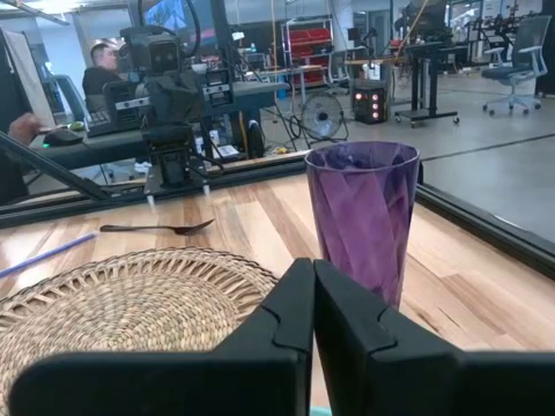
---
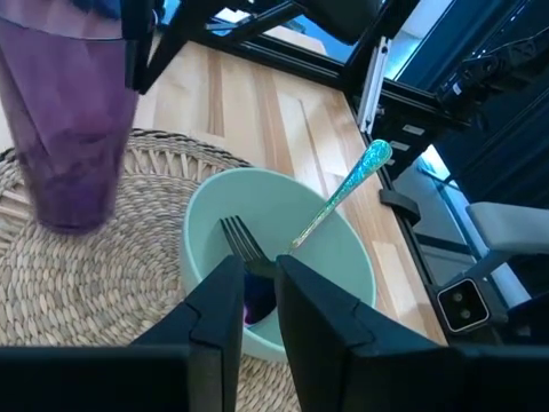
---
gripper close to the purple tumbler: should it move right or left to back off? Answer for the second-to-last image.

left

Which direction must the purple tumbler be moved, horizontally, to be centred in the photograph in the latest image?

right

